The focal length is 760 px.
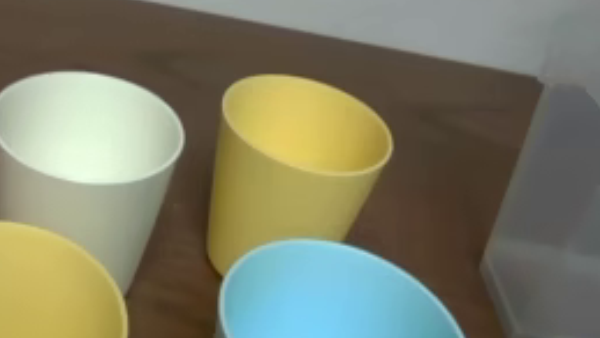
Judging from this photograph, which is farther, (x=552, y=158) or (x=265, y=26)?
(x=265, y=26)

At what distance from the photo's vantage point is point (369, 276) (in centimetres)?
26.9

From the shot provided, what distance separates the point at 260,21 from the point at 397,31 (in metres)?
0.107

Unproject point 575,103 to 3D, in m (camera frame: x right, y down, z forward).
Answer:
(0.102, -0.026, 0.307)

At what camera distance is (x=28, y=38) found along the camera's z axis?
496 millimetres

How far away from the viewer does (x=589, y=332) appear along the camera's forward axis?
31.0 centimetres

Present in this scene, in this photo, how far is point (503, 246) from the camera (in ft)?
1.236

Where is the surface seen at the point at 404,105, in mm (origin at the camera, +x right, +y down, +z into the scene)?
(71, -46, 552)

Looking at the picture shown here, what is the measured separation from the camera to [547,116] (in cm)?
32.8

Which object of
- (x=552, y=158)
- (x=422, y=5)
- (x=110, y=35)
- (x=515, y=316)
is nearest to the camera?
(x=552, y=158)

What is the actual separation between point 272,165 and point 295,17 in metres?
0.314

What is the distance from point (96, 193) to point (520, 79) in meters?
0.454

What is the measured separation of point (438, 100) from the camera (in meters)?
0.573

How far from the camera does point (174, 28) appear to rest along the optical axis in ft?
1.839

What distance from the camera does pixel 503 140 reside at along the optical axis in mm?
548

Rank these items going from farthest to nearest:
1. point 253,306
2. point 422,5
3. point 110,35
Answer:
1. point 422,5
2. point 110,35
3. point 253,306

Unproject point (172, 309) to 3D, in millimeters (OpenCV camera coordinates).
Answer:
(-58, 62, 335)

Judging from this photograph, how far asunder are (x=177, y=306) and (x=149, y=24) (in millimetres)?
286

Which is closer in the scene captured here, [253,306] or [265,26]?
[253,306]

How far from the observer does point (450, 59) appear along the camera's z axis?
626 millimetres

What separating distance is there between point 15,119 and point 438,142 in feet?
1.003

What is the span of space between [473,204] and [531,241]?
0.398ft

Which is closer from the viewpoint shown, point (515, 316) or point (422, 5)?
point (515, 316)
